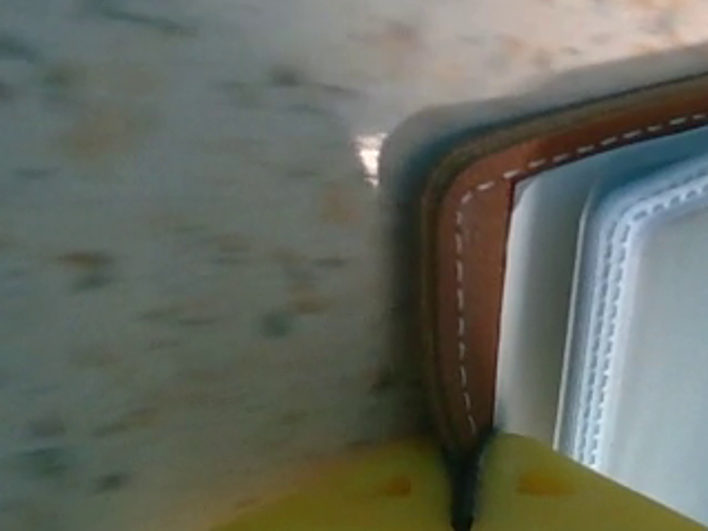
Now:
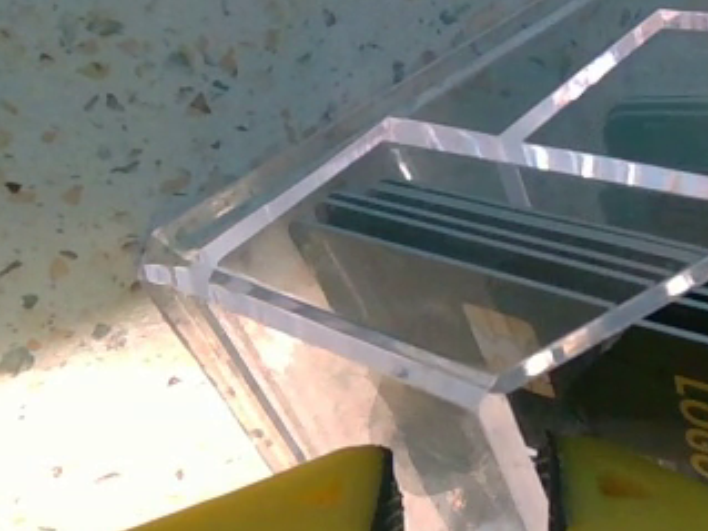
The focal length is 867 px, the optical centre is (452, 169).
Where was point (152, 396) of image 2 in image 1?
out of view
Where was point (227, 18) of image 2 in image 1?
out of view
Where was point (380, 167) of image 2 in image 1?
out of view
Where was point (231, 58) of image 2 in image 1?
out of view
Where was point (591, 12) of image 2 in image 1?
out of view
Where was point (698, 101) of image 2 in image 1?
out of view
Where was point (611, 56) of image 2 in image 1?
out of view
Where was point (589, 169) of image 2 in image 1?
out of view
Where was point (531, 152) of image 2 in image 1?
out of view
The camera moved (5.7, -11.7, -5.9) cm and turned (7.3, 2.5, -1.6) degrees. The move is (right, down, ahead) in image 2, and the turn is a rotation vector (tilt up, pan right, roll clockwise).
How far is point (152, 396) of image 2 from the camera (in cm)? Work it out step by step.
In image 1: out of view, so can't triangulate
Depth by eye ≈ 10.6 cm
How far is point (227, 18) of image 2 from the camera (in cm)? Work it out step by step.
In image 1: out of view, so can't triangulate
Depth by eye ≈ 9.4 cm
